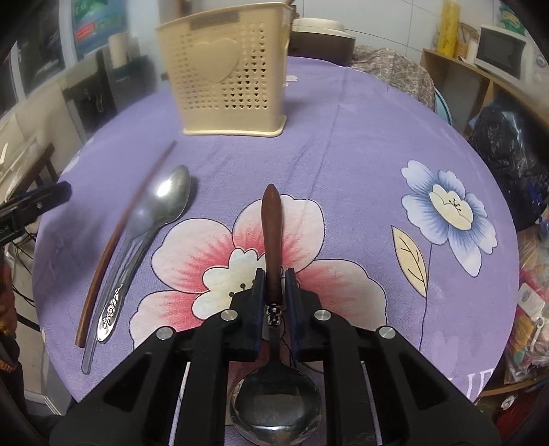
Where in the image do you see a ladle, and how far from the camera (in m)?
(271, 226), 0.151 m

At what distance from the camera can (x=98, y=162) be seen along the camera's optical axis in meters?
0.227

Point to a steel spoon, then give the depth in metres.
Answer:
(161,202), 0.153 metres

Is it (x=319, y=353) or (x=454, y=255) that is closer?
(x=319, y=353)

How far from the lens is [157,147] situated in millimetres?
232

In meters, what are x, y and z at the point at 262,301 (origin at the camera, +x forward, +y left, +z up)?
(0.096, 0.006, -0.038)

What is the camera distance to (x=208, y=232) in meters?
0.153

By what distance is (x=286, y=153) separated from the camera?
210 mm

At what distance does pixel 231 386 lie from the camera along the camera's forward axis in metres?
0.089

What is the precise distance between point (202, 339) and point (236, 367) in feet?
0.175

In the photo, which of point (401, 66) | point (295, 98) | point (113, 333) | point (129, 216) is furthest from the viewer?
point (401, 66)

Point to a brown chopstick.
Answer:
[111,246]

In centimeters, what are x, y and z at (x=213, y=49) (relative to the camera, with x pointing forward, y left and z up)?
(15.1, 6.1, 17.0)

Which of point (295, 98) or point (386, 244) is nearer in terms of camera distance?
point (386, 244)

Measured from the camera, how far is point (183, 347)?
65 millimetres

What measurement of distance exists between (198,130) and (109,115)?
2.927 ft

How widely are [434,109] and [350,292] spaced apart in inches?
36.10

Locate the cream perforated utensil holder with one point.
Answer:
[223, 72]

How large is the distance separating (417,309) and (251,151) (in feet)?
0.685

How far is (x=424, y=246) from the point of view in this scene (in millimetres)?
141

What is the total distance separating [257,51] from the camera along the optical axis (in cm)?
15.2
